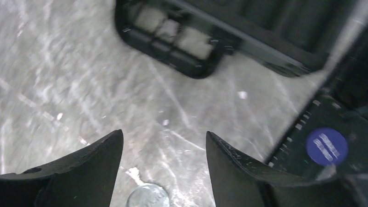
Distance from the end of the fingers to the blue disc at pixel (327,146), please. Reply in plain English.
About 23.2 centimeters.

